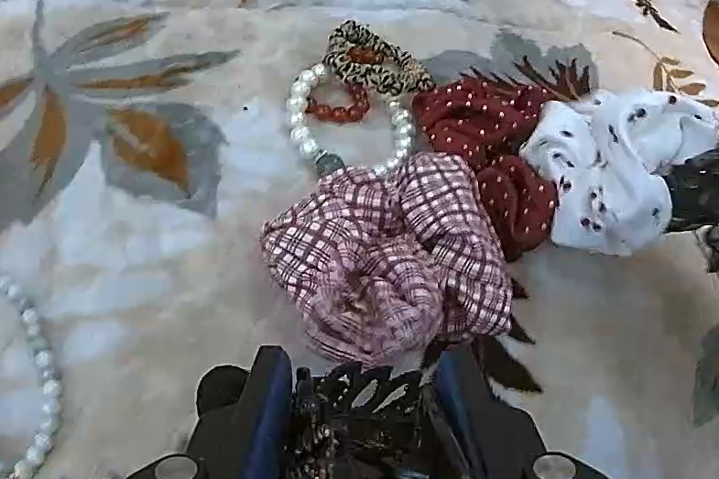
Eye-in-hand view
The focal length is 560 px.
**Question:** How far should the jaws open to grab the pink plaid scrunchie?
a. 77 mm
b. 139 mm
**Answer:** a

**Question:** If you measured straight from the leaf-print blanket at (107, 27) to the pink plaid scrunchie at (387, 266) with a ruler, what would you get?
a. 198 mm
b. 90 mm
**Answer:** a

